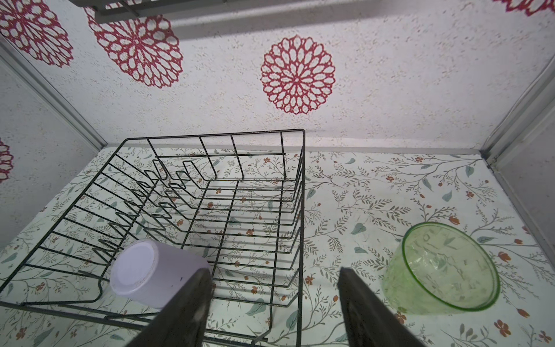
### Can you tell me which way the gripper should slide sideways to line up with the frosted tumbler @ (153, 268)?
1. right
2. left
2

### gripper right or left of the dish rack @ (209, 194)?
1. left
2. right
2

### The frosted tumbler @ (153, 268) remains still. In the picture, must the dish rack @ (209, 194) travel down or up to get to it?
1. down
2. up
1

### fingertips past the dish rack @ (209, 194) after moving the gripper 30 inches forward?
1. Yes
2. No
1

### fingertips past the frosted tumbler @ (153, 268) after moving the gripper 2 inches forward?
1. No
2. Yes
1

